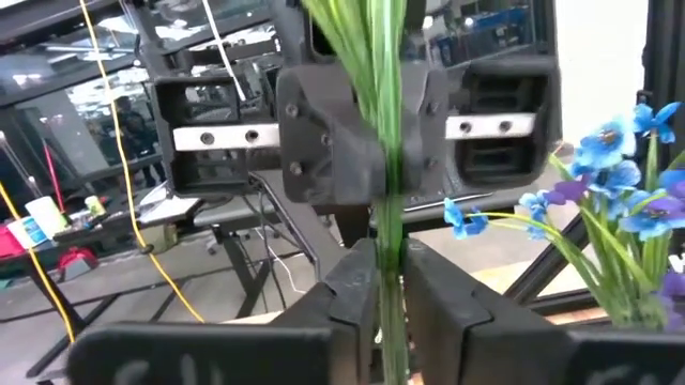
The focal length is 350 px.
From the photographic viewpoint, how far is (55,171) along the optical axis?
10.809 feet

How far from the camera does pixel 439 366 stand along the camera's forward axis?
0.237ft

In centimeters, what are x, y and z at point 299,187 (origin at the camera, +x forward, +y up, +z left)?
(15.5, 0.4, 2.1)

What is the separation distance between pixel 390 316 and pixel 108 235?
1987 mm

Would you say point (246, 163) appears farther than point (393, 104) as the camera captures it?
Yes

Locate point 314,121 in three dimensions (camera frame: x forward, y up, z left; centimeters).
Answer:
(14.5, 3.1, 1.3)

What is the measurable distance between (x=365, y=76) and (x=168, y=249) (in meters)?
3.547

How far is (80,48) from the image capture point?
3.010 m

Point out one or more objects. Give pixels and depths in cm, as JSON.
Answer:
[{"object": "bundled green stems", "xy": [391, 251], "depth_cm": 10.1}]

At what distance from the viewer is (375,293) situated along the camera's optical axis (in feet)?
0.274

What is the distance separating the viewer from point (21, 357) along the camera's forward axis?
7.516ft

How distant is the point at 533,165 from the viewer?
17.9 centimetres

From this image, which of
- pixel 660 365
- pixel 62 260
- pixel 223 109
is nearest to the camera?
pixel 660 365

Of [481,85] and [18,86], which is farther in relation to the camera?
[18,86]

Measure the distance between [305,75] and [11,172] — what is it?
4.207 m

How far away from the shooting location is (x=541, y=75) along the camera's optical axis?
16.2cm

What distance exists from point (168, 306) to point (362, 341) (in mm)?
2710

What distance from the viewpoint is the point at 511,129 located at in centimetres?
17.2
